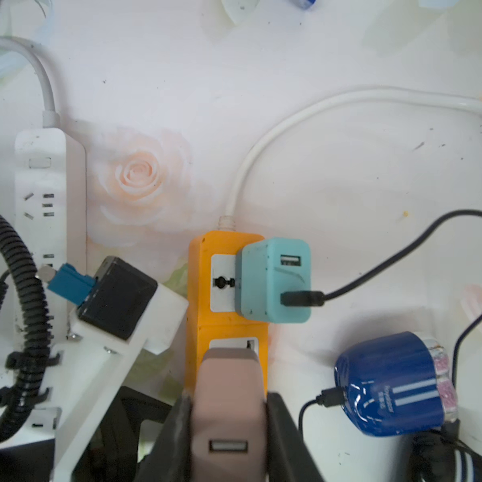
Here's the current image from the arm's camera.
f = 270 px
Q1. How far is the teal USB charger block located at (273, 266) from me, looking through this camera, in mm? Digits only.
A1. 134

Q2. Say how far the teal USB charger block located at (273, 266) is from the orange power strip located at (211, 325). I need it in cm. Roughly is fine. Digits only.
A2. 5

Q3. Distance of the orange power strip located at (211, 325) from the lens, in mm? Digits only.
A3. 162

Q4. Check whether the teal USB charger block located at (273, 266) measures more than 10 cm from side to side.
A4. no

